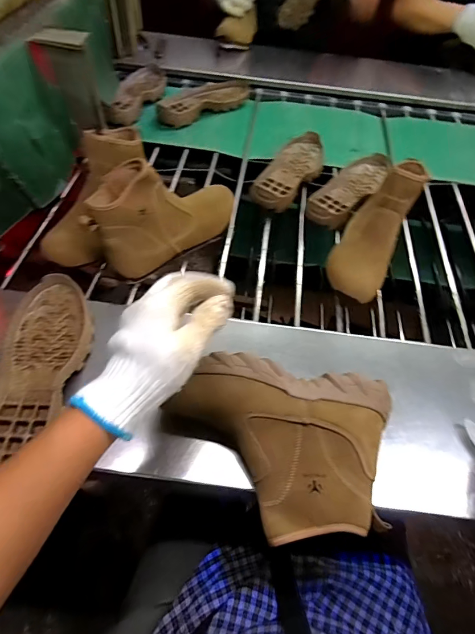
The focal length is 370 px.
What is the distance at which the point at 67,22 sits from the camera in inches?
29.83

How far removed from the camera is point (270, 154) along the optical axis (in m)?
0.889

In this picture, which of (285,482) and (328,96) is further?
(328,96)

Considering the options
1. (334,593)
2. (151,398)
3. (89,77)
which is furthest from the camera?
(89,77)

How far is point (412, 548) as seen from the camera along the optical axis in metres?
1.041

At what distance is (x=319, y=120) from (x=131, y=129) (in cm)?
53.4

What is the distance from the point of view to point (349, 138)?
3.083 ft

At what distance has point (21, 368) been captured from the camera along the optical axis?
0.486 metres

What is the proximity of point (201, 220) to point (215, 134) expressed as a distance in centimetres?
38.7

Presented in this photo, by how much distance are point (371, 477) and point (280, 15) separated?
1302mm

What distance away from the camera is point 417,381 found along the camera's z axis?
0.529 m

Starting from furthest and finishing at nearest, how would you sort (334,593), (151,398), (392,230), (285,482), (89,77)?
1. (89,77)
2. (392,230)
3. (334,593)
4. (285,482)
5. (151,398)

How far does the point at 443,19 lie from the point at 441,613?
1662 millimetres

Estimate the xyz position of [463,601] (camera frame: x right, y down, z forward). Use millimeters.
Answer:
(581, 731, 963)

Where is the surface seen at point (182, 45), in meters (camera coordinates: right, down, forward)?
(-0.167, -0.821, 1.133)

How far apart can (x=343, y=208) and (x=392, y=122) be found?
0.417m

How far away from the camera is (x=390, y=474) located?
519 millimetres

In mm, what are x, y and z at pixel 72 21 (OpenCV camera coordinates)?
(-343, -613, 779)

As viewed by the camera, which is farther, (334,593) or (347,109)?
(347,109)

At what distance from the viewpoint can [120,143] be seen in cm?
62.5

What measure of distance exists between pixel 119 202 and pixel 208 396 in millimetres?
331

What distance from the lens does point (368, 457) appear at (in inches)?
15.95

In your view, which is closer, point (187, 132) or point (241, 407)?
point (241, 407)
